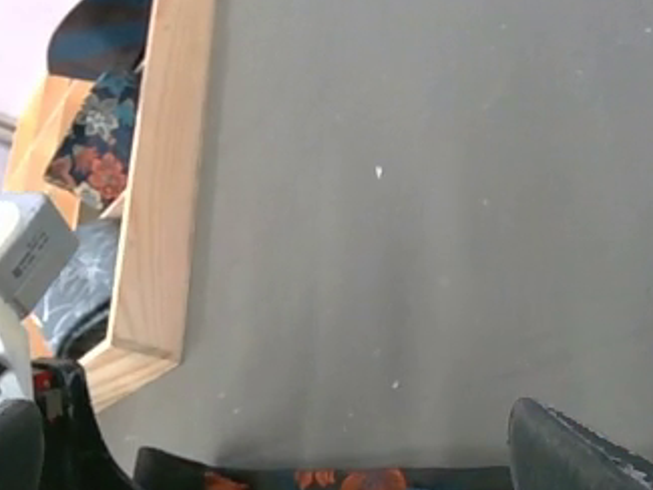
Input: Tell me how far into the scene the spot at pixel x=274, y=424 sits, measured from the camera. A rough figure will do. Answer in a sentence.
Output: The estimated depth of the spot at pixel x=274, y=424 from the camera is 0.38 m.
Input: Report the depth difference of the spot at pixel x=89, y=157 with respect to the spot at pixel x=507, y=57. A rough figure will do. Answer in a sentence.
Output: The spot at pixel x=89, y=157 is farther from the camera than the spot at pixel x=507, y=57 by 0.24 m.
Input: Which lies at a shorter distance from the camera: the spot at pixel x=635, y=11 or the spot at pixel x=382, y=306? Answer in a sentence.
Output: Of the spot at pixel x=635, y=11 and the spot at pixel x=382, y=306, the lower depth value goes to the spot at pixel x=635, y=11.
Input: camera to the spot at pixel x=481, y=97 distance pls
A rough figure will do. Answer in a sentence.
Output: The spot at pixel x=481, y=97 lies at roughly 0.33 m from the camera.
Input: What's the spatial distance between the spot at pixel x=545, y=7 and the spot at pixel x=382, y=306? A rough figure will do. Answer in a sentence.
Output: The distance separating the spot at pixel x=545, y=7 and the spot at pixel x=382, y=306 is roughly 0.13 m.
Input: Tell me the distance from the viewpoint to the spot at pixel x=545, y=7. A rough figure will do. Answer in a sentence.
Output: The depth of the spot at pixel x=545, y=7 is 0.31 m.
Input: Between the spot at pixel x=507, y=57 and the spot at pixel x=274, y=424, what's the distance? A rough figure will do. Answer in a sentence.
Output: The distance from the spot at pixel x=507, y=57 to the spot at pixel x=274, y=424 is 0.20 m.
